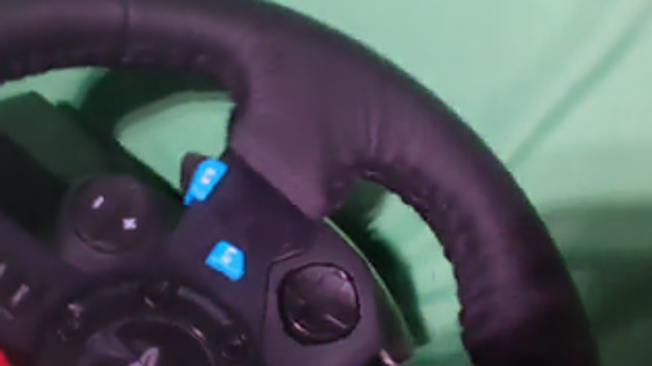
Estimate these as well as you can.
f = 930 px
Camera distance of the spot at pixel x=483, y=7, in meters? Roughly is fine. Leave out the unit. 0.39
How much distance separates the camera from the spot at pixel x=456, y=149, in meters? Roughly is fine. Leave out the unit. 0.31
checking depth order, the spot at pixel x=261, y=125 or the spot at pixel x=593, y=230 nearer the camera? spot at pixel x=261, y=125
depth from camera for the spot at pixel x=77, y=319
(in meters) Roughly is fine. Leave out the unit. 0.27
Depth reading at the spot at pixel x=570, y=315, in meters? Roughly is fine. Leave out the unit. 0.30
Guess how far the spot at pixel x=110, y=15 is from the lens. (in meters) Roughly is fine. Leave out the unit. 0.30
